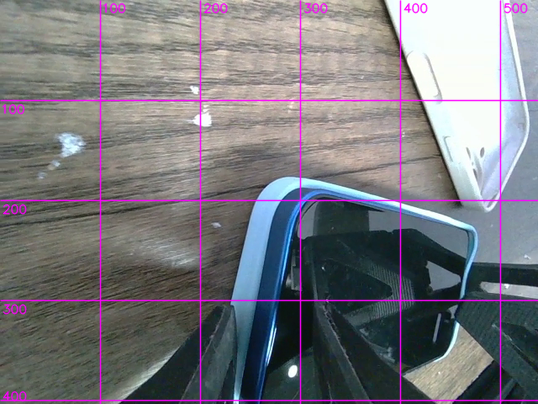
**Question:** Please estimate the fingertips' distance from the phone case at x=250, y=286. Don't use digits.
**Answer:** thirteen millimetres

